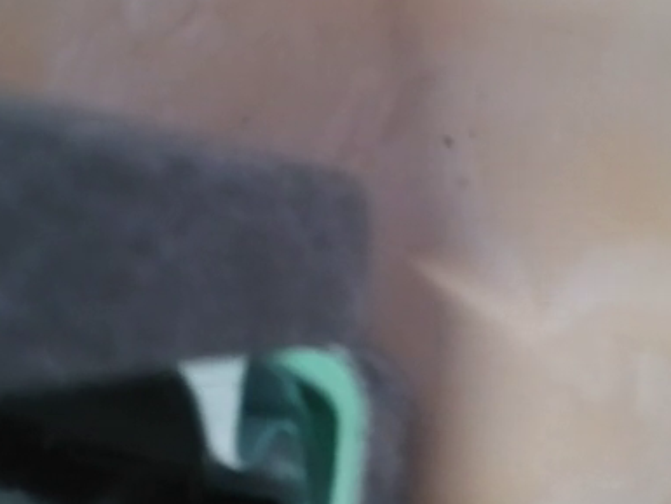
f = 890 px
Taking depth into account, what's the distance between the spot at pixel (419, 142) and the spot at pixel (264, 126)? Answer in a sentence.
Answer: Measured in 3D, the distance from the spot at pixel (419, 142) to the spot at pixel (264, 126) is 2.4 cm.
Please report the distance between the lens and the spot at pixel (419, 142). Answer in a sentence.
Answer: The photo places the spot at pixel (419, 142) at a depth of 11.2 cm.
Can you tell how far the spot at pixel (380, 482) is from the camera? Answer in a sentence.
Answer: The spot at pixel (380, 482) appears at a camera distance of 10.2 cm.
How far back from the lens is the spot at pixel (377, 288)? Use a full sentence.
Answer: The distance from the camera to the spot at pixel (377, 288) comes out to 11.2 cm.
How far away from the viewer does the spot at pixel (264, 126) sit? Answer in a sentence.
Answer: Looking through the camera, the spot at pixel (264, 126) is about 12.4 cm away.
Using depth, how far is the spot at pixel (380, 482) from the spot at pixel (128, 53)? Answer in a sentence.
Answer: The straight-line distance between the spot at pixel (380, 482) and the spot at pixel (128, 53) is 7.8 cm.
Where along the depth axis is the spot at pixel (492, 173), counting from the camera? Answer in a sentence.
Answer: Seen from the camera, the spot at pixel (492, 173) lies at a depth of 10.7 cm.
